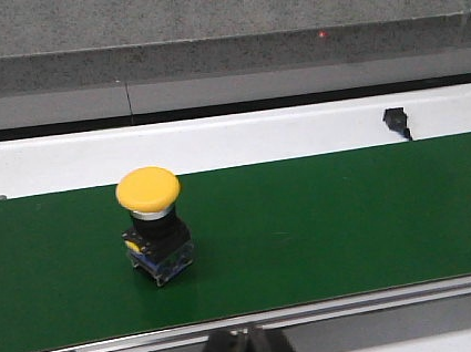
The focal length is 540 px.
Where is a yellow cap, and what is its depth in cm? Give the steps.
Position in the image: (150, 188)
Endpoints: (116, 189), (180, 189)
Size in pixels = 180 − 116 = 64 px
Real size ≈ 3.7 cm
Distance from the camera = focal length × real size ÷ size in pixels = 540 × 3.7 ÷ 64 = 31.2 cm
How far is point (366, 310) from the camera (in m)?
0.376
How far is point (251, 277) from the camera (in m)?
0.373
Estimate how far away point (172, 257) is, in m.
0.354
